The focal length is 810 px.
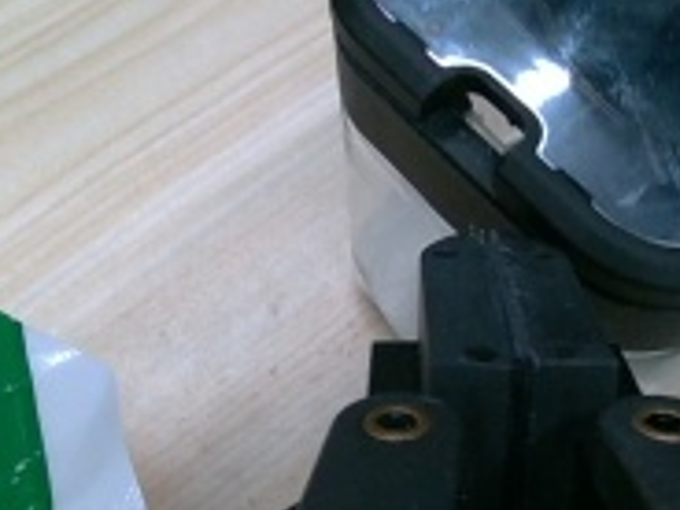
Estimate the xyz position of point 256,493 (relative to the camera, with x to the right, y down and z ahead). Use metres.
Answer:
(-0.017, 0.050, 0.167)

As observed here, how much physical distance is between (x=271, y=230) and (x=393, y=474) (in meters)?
0.133

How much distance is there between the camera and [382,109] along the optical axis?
113 mm

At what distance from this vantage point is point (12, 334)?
4.71 inches

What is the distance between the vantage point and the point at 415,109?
10.6cm

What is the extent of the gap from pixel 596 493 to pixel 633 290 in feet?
0.093

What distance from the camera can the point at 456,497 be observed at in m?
0.064

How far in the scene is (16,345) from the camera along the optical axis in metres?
0.118

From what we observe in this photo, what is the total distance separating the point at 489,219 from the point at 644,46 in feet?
0.113

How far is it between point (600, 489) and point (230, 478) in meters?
0.111

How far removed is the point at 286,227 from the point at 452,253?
10.4cm

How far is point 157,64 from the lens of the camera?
22.3 cm

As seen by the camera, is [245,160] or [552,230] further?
[245,160]

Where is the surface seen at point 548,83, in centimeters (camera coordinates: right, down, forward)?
(2.7, -2.2, 10.3)

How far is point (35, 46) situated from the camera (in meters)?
0.227

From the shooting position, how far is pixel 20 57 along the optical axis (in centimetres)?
22.5

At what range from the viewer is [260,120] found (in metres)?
0.212

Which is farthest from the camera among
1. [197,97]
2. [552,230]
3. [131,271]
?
[197,97]

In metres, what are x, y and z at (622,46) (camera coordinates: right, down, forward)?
(0.038, -0.028, 0.106)

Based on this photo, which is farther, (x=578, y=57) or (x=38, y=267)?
(x=38, y=267)

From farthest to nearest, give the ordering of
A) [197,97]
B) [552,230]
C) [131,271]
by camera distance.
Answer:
[197,97], [131,271], [552,230]

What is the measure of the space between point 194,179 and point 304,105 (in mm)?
35
